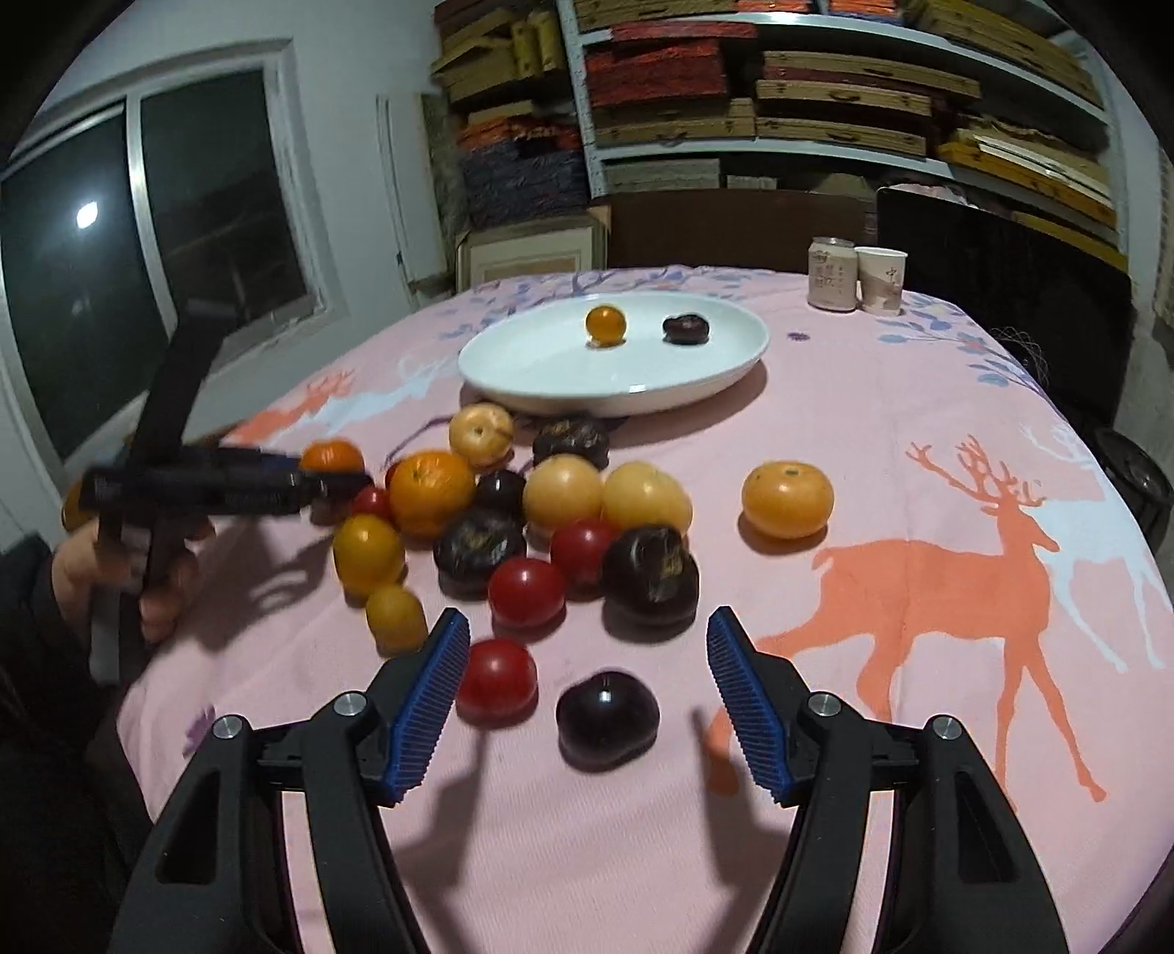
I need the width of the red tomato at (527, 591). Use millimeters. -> approximately 30mm
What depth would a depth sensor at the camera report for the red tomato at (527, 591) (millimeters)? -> approximately 167mm
